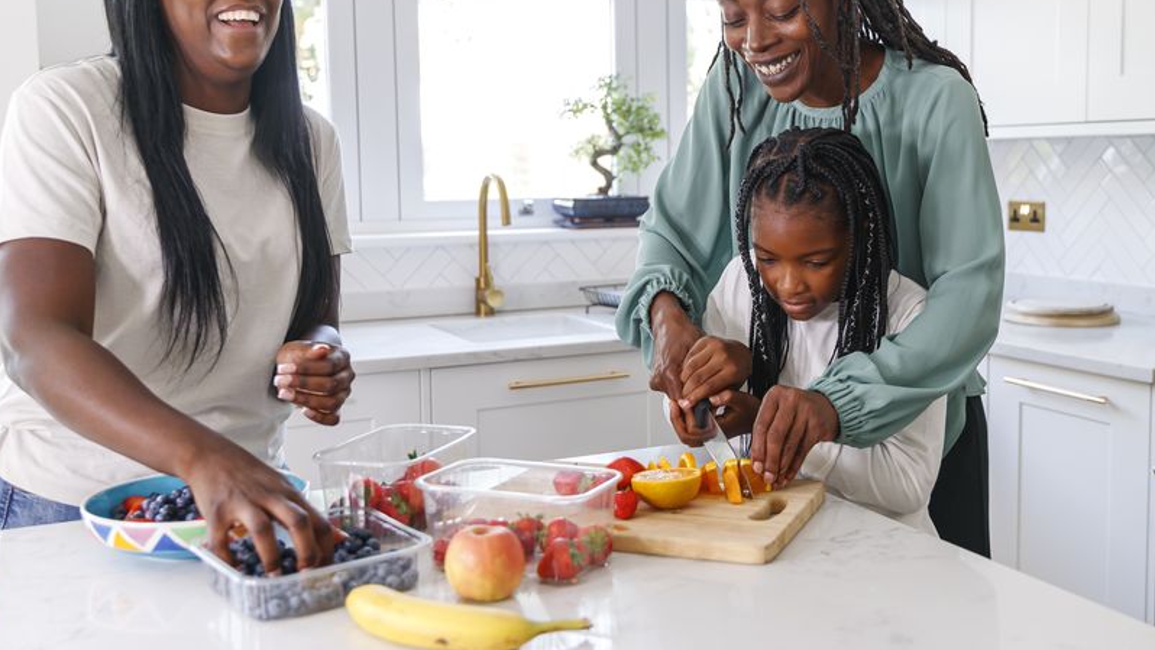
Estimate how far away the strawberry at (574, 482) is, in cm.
114.9
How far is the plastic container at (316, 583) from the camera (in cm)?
99.6
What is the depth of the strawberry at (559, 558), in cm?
106.3
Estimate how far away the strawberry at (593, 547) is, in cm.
109.5
